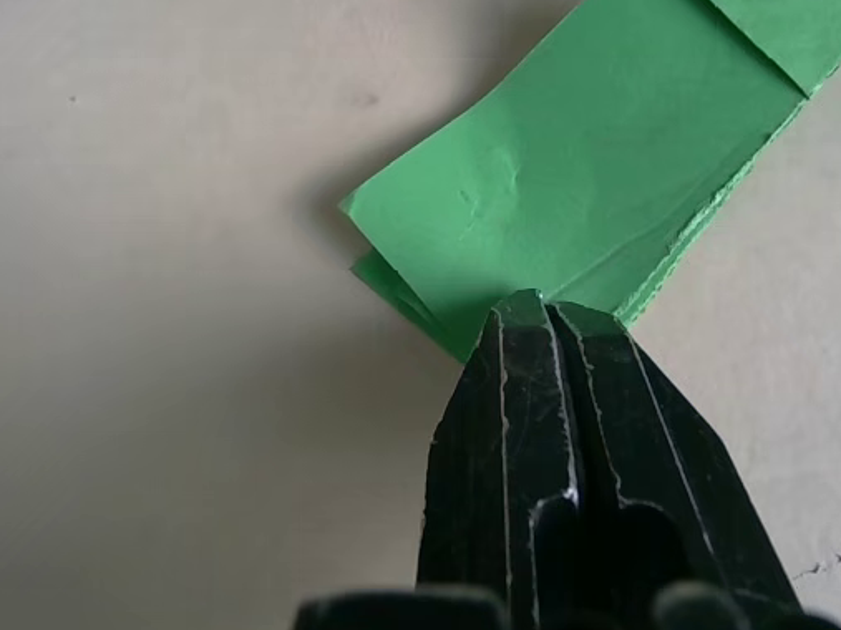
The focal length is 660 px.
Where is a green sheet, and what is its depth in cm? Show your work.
Position in the image: (573, 186)
Endpoints: (572, 14), (727, 193)
Span in the image = √((727 − 572)² + (193 − 14)²) = 237 px
Actual span ≈ 4.4 cm
Distance from the camera = focal length × actual span / span in the image = 660 × 4.4 / 237 = 12.3 cm
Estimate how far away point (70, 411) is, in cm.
9.2
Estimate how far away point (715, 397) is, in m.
0.11
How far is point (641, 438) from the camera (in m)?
0.07
